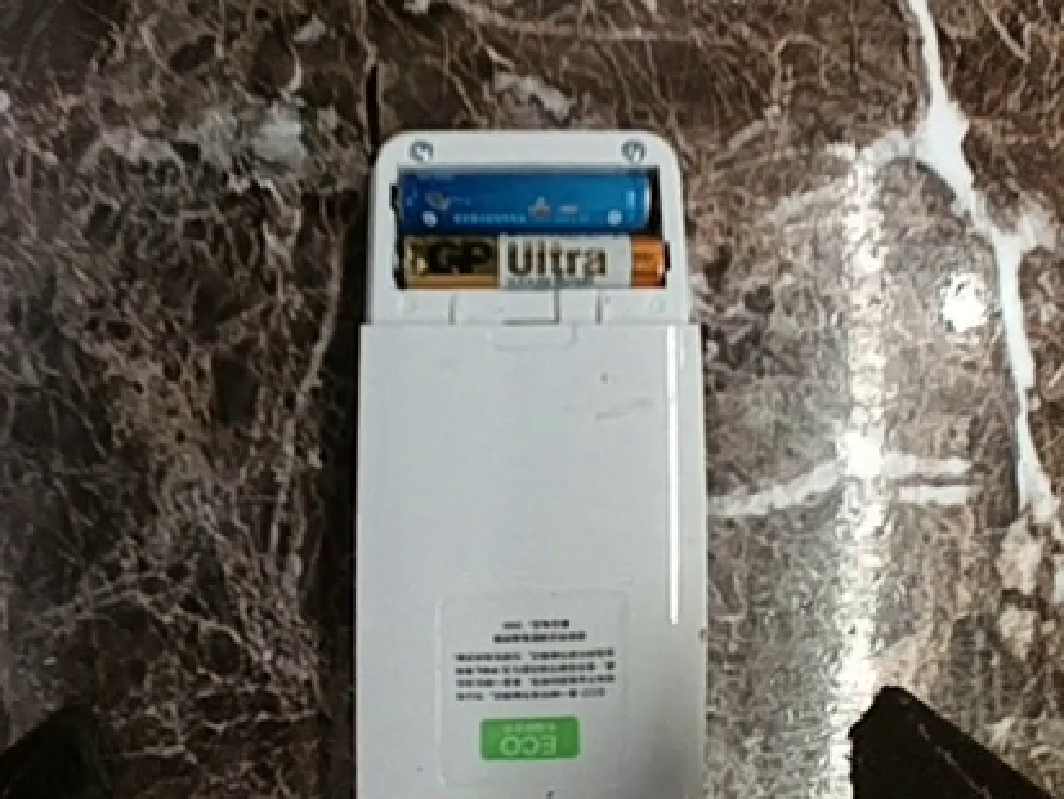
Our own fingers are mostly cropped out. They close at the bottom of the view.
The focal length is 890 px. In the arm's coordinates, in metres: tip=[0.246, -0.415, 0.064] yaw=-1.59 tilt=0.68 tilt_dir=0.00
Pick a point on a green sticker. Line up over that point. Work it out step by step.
Green sticker: pixel (506, 738)
Where the gripper would land: (488, 707)
Error right in the picture: about 0.002 m
Error up in the picture: about -0.005 m
Picture right, in the arm's axes = (cos(yaw), sin(yaw)) = (cos(-1.59), sin(-1.59)) = (-0.019, -1.000)
Picture up, in the arm's axes = (-sin(yaw), cos(yaw)) = (1.000, -0.019)
Move = error right * picture right + error up * picture up = 0.002 * (-0.019, -1.000) + (-0.005) * (1.000, -0.019) = (-0.005, -0.002) m
Goal = tip + move = (0.246, -0.415) + (-0.005, -0.002) = (0.241, -0.417) m
Length of the move = sqrt((-0.005)^2 + (-0.002)^2) = 0.005 m
Already lined up (within 0.02 m)? 0.005 < 0.02, so yes
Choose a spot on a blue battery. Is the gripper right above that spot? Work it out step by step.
Blue battery: pixel (439, 199)
Where the gripper would land: (488, 707)
Error right in the picture: about -0.008 m
Error up in the picture: about 0.082 m
Picture right, in the arm's axes = (cos(yaw), sin(yaw)) = (cos(-1.59), sin(-1.59)) = (-0.019, -1.000)
Picture up, in the arm's axes = (-sin(yaw), cos(yaw)) = (1.000, -0.019)
Move = error right * picture right + error up * picture up = -0.008 * (-0.019, -1.000) + 0.082 * (1.000, -0.019) = (0.082, 0.006) m
Goal = tip + move = (0.246, -0.415) + (0.082, 0.006) = (0.328, -0.409) m
Length of the move = sqrt(0.082^2 + 0.006^2) = 0.082 m
Lined up (within 0.02 m)? 0.082 >= 0.02, so no
